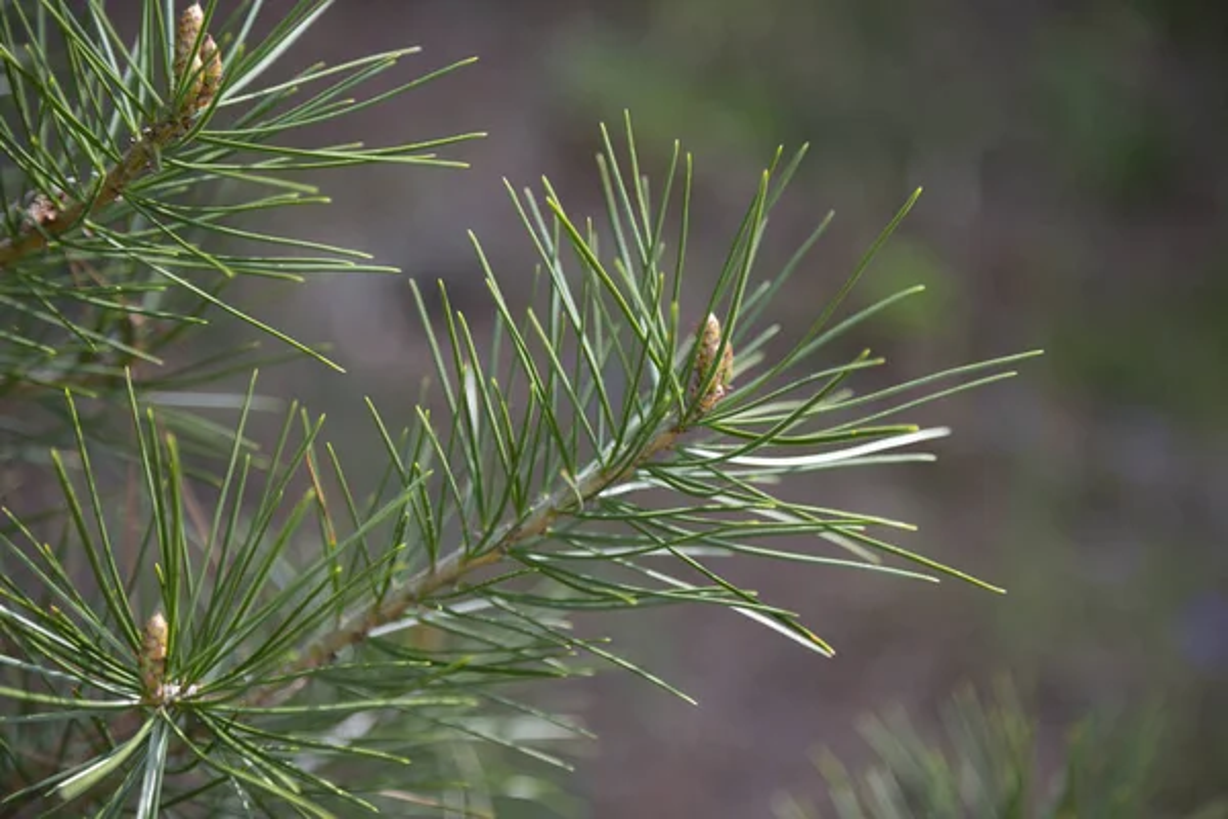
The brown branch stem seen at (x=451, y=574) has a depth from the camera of 398 mm.
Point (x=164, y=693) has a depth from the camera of 368 mm.
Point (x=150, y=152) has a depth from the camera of 371 mm.
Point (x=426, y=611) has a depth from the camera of 410 mm.
